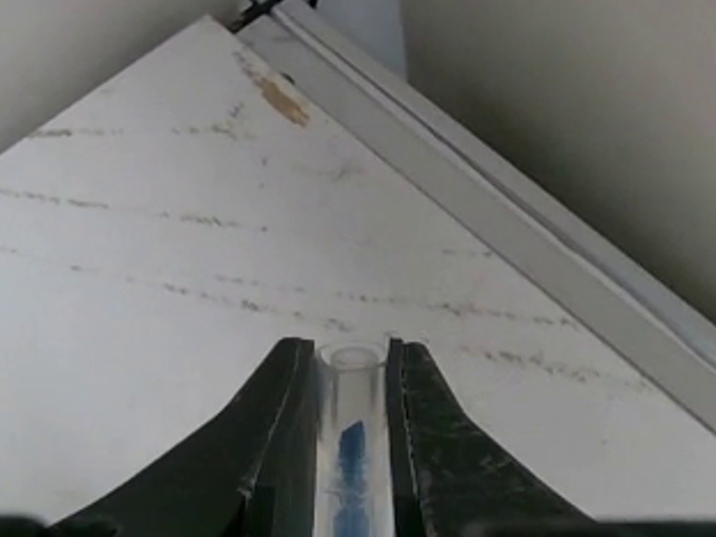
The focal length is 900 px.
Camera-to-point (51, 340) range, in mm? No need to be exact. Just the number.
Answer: 329
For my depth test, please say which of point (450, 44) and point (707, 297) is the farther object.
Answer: point (450, 44)
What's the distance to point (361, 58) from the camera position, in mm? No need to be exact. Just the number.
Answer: 419
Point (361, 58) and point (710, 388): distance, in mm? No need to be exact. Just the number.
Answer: 212
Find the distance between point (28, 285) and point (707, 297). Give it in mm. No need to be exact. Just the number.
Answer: 279
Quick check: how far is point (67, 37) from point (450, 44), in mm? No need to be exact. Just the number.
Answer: 189
